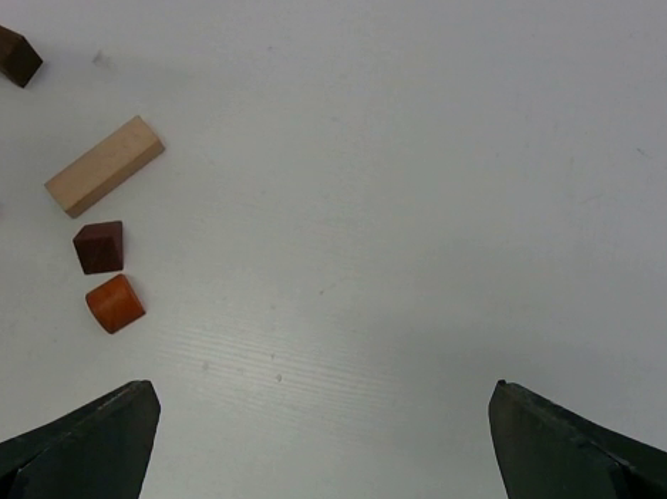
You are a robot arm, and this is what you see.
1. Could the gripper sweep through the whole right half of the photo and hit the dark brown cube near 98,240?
no
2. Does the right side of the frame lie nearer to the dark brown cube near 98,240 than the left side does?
no
